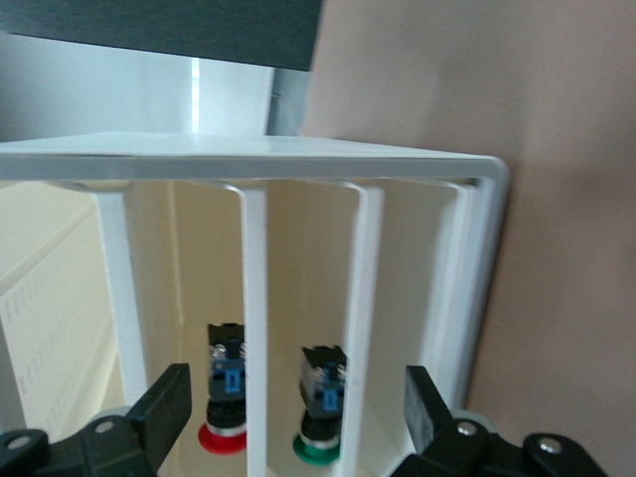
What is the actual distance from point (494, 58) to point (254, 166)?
18.1 cm

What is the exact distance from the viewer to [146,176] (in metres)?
0.166

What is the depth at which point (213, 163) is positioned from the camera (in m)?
0.176

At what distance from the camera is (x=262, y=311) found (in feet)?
0.707

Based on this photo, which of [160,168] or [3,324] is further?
[3,324]

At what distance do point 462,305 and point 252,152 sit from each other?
16.8 cm

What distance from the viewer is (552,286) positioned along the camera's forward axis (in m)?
0.213

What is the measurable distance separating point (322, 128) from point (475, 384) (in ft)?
1.336

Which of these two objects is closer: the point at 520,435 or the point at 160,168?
the point at 160,168

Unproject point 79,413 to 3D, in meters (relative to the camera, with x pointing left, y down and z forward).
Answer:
(0.190, 0.135, 0.301)

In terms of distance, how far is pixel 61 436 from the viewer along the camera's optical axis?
0.267 metres

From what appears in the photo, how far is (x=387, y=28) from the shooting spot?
38.0 cm

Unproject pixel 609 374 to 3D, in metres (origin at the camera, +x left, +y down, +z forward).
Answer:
(-0.139, 0.064, 0.185)

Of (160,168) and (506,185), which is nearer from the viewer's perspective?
(160,168)

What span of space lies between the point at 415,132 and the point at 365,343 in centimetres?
19.5

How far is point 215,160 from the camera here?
0.176 meters

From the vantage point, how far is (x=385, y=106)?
387mm
